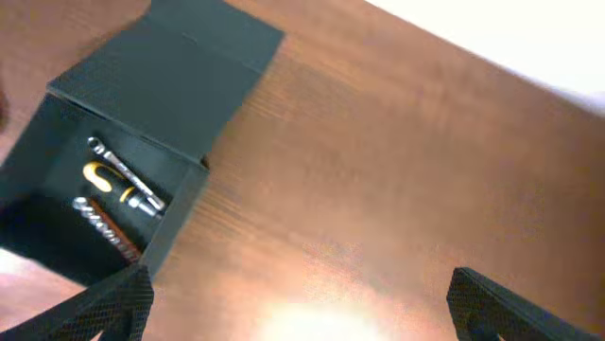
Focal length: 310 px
Moving the bright white glare located at (299, 323) over to the screwdriver located at (104, 176) requires a horizontal shift in the frame to the left.
The way the bright white glare located at (299, 323) must go, vertically in the frame, to land at the screwdriver located at (104, 176) is up.
